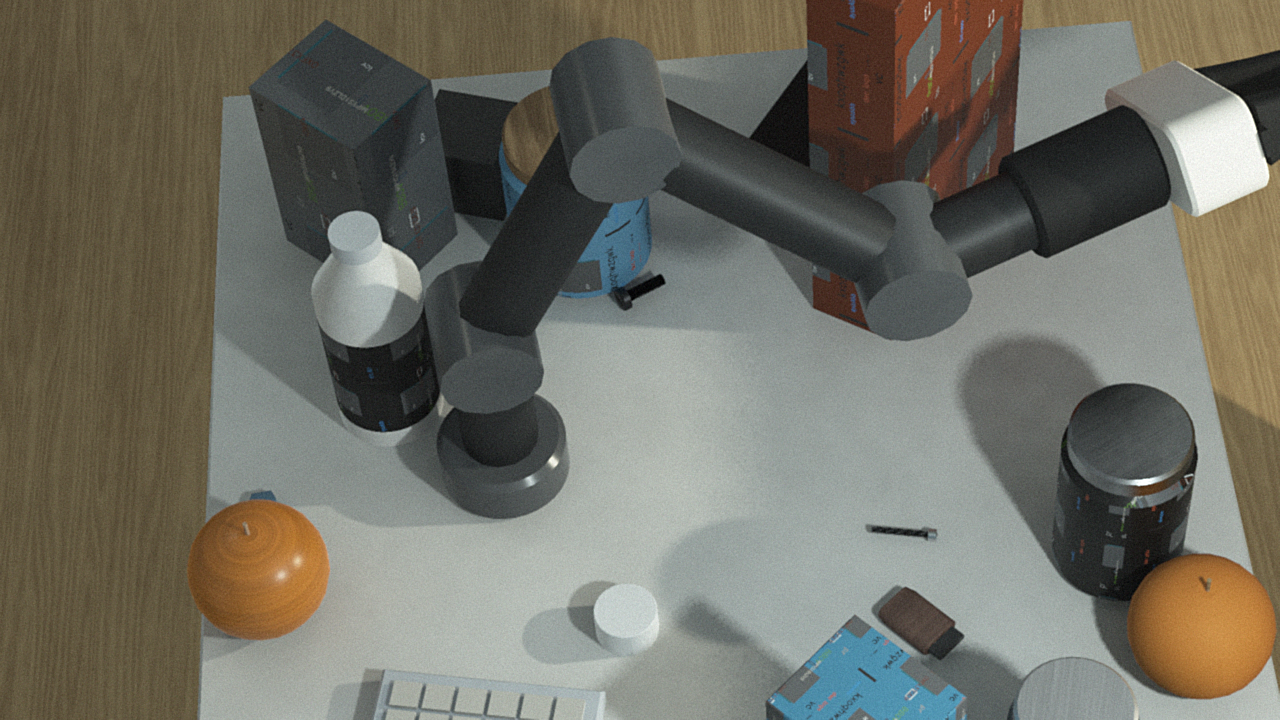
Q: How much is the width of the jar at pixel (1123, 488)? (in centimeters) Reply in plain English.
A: The span of the jar at pixel (1123, 488) from edge to edge is 7 centimetres.
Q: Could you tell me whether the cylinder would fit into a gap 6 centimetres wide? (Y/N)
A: Y.
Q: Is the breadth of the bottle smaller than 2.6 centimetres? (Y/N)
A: N.
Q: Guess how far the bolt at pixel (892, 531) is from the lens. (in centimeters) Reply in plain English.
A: From the look of it, the bolt at pixel (892, 531) is 171 centimetres from the camera.
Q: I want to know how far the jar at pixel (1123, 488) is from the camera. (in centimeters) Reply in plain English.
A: The photo places the jar at pixel (1123, 488) at a depth of 158 centimetres.
